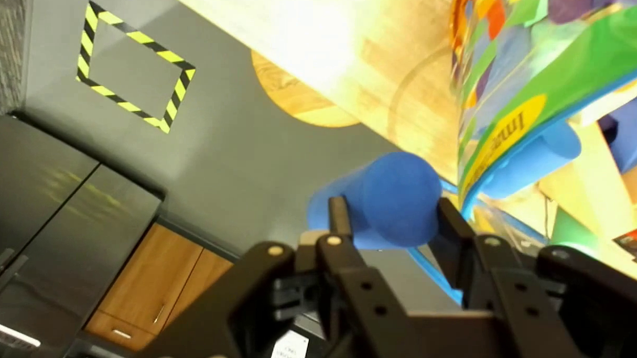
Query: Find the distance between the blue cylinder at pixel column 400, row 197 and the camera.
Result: 15.2 centimetres.
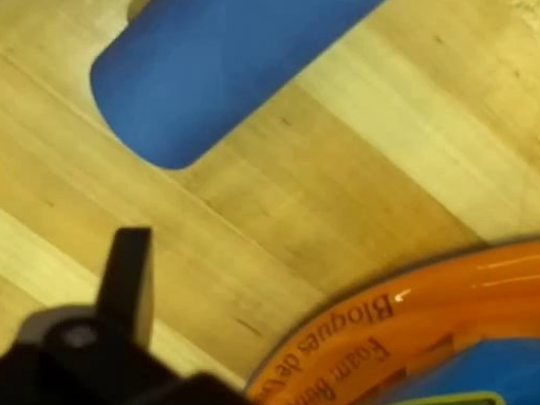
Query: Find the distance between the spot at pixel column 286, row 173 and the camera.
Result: 23.8 centimetres.
